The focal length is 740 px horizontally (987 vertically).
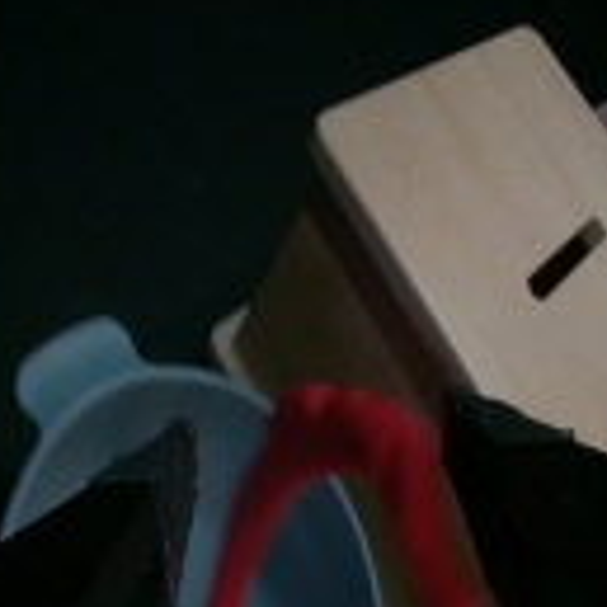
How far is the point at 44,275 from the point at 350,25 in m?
0.26

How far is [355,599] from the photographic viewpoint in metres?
0.28

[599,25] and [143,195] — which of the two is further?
[599,25]

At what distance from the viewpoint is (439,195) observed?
26.4cm

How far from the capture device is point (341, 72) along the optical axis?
18.63 inches

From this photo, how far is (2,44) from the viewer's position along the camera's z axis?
37.3 cm

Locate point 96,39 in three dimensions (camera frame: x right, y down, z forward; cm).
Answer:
(-11.2, -10.6, 39.9)

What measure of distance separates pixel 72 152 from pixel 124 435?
139 mm

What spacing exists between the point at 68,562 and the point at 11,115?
0.31 meters

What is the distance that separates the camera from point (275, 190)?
0.41 meters

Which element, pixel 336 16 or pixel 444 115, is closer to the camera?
pixel 444 115

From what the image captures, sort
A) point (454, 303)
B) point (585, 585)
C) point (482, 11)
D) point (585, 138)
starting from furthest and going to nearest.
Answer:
point (482, 11) → point (585, 138) → point (454, 303) → point (585, 585)

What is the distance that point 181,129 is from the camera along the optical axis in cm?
39.9

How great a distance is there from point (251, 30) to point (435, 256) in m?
0.24

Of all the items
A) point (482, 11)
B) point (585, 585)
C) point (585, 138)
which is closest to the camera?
point (585, 585)

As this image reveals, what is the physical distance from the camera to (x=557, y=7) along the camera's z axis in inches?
25.08

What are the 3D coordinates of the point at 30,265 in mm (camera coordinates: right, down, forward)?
(-123, -13, 333)

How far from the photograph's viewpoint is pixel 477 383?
23.6 centimetres

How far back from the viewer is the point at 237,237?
0.39m

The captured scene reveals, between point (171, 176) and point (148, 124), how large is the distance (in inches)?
1.02

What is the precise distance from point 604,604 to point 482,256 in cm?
17.8

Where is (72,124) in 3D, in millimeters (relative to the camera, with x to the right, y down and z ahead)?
(-116, -67, 372)

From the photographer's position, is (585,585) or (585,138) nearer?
(585,585)
